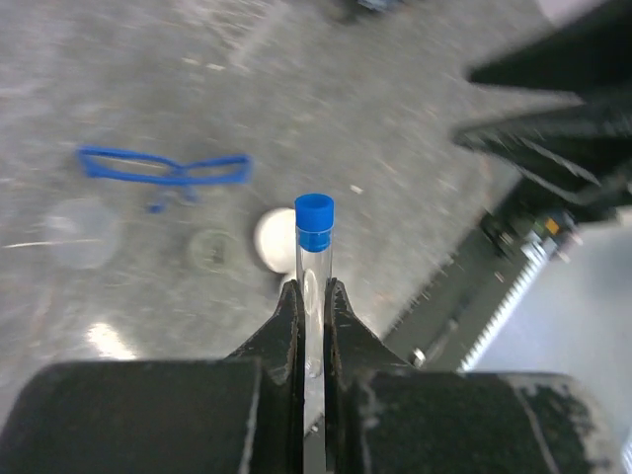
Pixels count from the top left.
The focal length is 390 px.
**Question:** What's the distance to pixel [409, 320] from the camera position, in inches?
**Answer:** 18.8 inches.

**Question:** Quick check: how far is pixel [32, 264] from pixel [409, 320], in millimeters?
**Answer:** 397 millimeters.

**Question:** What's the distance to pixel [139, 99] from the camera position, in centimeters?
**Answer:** 37.3 centimeters.

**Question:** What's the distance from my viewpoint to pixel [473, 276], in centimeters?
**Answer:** 52.0 centimeters.

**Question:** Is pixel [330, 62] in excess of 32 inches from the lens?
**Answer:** No.

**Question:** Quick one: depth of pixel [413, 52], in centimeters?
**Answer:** 50.5 centimeters.

